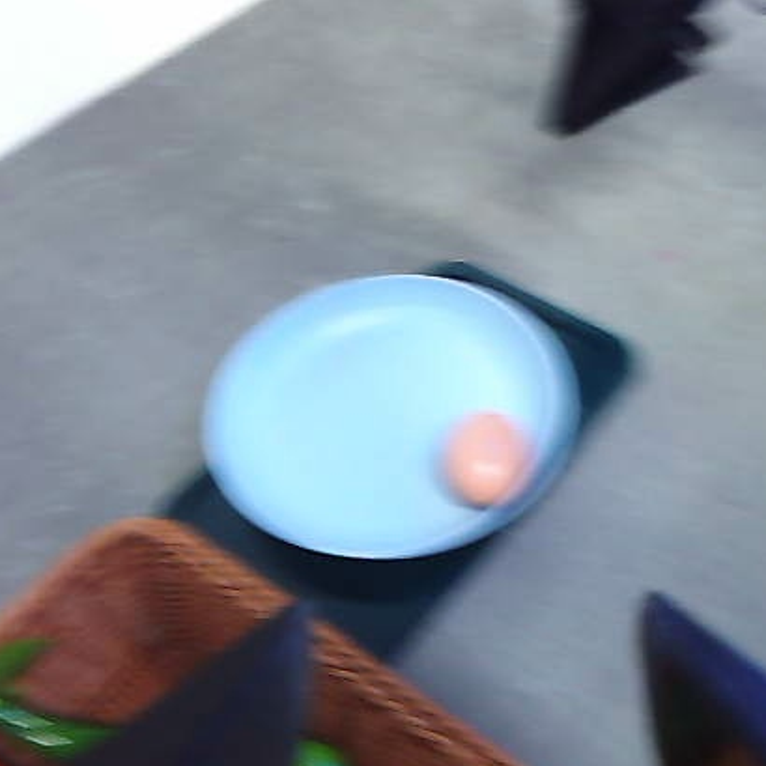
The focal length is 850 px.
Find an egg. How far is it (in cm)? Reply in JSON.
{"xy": [486, 462], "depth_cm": 45.4}
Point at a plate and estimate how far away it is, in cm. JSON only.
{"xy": [337, 400], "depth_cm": 51.6}
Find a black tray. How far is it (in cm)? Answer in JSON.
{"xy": [374, 600], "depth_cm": 43.5}
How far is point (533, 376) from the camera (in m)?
0.508
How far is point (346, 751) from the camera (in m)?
0.366
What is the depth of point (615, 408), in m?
0.504
